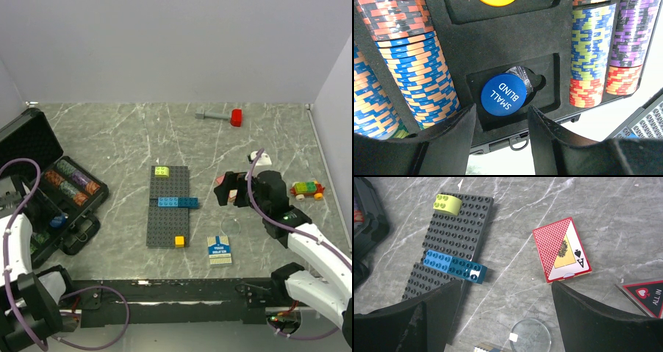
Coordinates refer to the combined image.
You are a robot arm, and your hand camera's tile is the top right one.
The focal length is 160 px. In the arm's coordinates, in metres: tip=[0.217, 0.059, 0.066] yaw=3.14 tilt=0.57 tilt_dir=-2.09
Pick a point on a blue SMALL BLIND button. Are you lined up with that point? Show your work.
Blue SMALL BLIND button: pixel (504, 94)
Spot straight below the gripper: (497, 100)
Gap right in the picture: about 0.006 m
Gap up in the picture: about 0.006 m
Picture right, in the arm's axes = (cos(yaw), sin(yaw)) = (cos(3.14), sin(3.14)) = (-1.000, 0.002)
Picture up, in the arm's axes = (-sin(yaw), cos(yaw)) = (-0.002, -1.000)
Move = gap right * picture right + gap up * picture up = 0.006 * (-1.000, 0.002) + 0.006 * (-0.002, -1.000) = (-0.006, -0.006) m
New position = tip + move = (0.217, 0.059) + (-0.006, -0.006) = (0.211, 0.053) m
Length of the move = sqrt((-0.006)^2 + (-0.006)^2) = 0.008 m
Lined up (within 0.02 m)? 0.008 < 0.02, so yes
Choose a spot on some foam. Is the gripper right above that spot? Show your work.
Foam: pixel (499, 44)
Spot straight below the gripper: (497, 100)
Gap right in the picture: about 0.000 m
Gap up in the picture: about 0.057 m
Picture right, in the arm's axes = (cos(yaw), sin(yaw)) = (cos(3.14), sin(3.14)) = (-1.000, 0.002)
Picture up, in the arm's axes = (-sin(yaw), cos(yaw)) = (-0.002, -1.000)
Move = gap right * picture right + gap up * picture up = 0.000 * (-1.000, 0.002) + 0.057 * (-0.002, -1.000) = (0.000, -0.057) m
New position = tip + move = (0.217, 0.059) + (0.000, -0.057) = (0.217, 0.002) m
Length of the move = sqrt(0.000^2 + (-0.057)^2) = 0.057 m
Lined up (within 0.02 m)? 0.057 >= 0.02, so no
